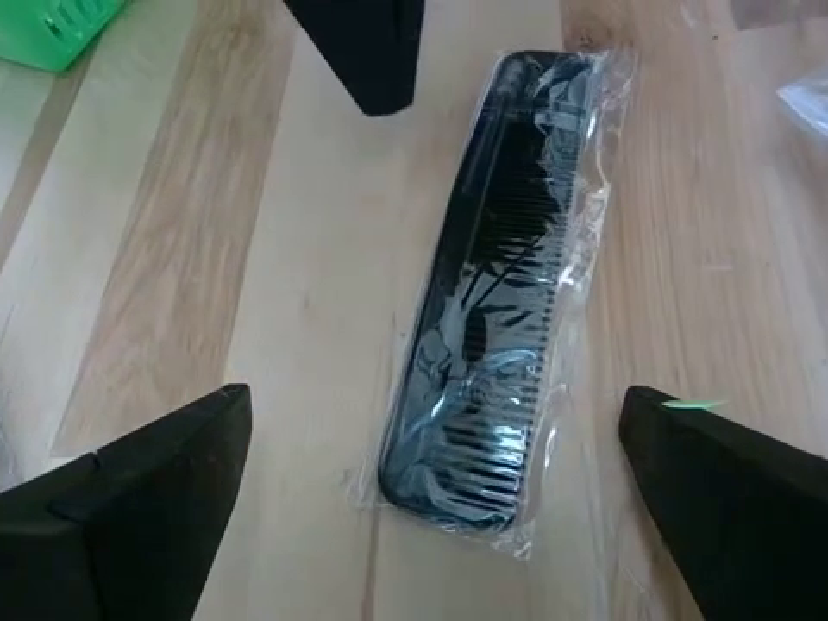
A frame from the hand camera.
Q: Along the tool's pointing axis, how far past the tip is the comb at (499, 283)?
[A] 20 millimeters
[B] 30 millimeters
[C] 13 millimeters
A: B
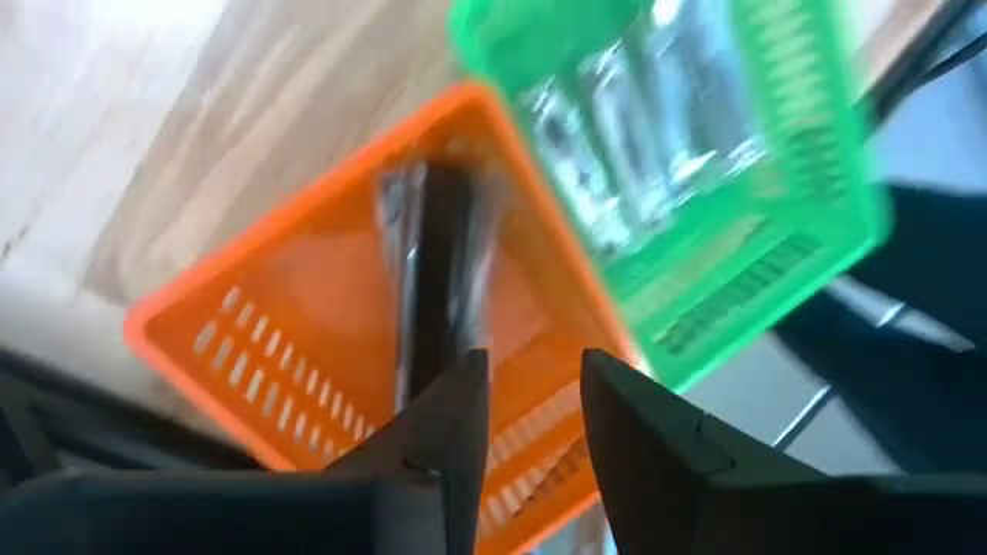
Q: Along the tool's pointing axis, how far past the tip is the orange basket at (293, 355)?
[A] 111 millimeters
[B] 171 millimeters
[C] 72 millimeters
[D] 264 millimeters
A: C
